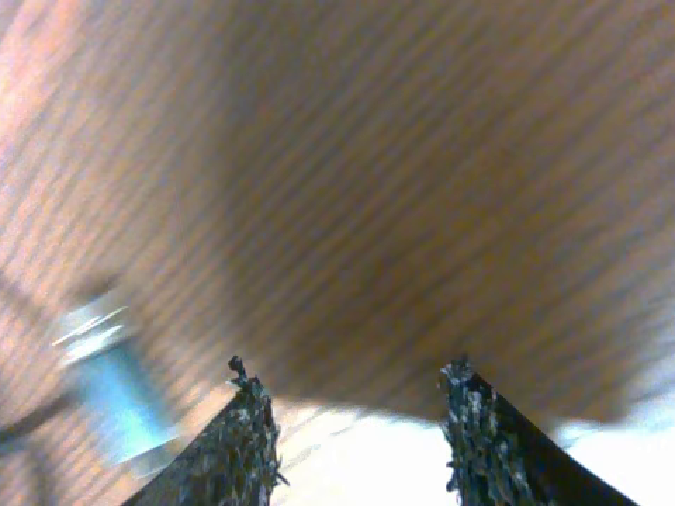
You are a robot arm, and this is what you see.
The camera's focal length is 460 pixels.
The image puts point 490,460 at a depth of 3 in.
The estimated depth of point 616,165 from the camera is 3 in.
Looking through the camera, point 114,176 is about 4 in away.
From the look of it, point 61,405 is 5 in from the camera.
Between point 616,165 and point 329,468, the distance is 4 in.
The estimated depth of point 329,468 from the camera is 4 in.
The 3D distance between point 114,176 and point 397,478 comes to 4 in.
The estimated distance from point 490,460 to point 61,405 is 5 in.
